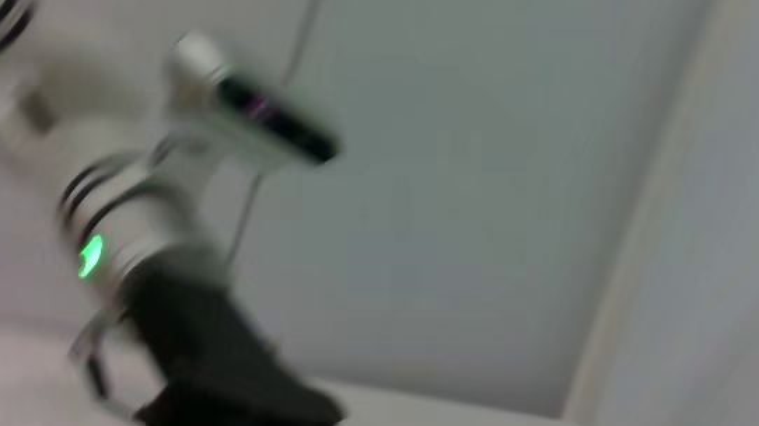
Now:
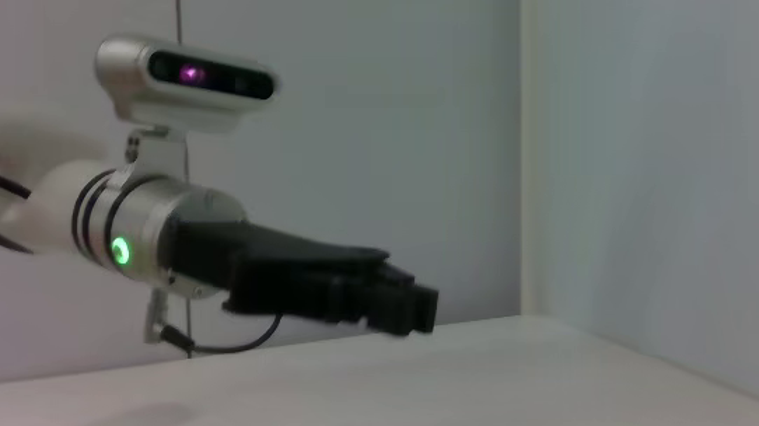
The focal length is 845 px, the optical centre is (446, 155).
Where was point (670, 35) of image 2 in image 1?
out of view
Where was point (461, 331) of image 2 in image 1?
[489, 420]
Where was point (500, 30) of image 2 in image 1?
[644, 106]
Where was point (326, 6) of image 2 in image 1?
[467, 23]
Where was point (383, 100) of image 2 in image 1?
[491, 143]
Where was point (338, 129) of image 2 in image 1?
[432, 159]
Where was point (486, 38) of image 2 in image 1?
[626, 111]
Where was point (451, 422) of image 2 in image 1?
out of view
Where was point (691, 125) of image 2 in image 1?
out of view
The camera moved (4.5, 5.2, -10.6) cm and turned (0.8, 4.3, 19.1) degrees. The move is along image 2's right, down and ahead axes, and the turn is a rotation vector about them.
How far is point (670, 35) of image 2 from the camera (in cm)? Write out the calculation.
In image 1: out of view, so can't triangulate
Depth ≈ 72.3 cm
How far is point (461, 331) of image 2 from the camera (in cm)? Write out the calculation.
In image 1: (489, 420)
Lens distortion: small
With the camera's turn undone = (489, 420) rotated by (-0.8, -4.3, -19.1) degrees = (513, 413)
Disparity in y = 413 − 331 = 82 px
Pixels from centre = 413 − 155 = 258 px
Depth = (focal length × move down − pixels from centre × move ahead) / disparity = (845 × 5.2 − 258 × (-10.6)) / 82 = (4394 − (-2734.8)) / 82 = 7128.8 / 82 = 86.9 cm
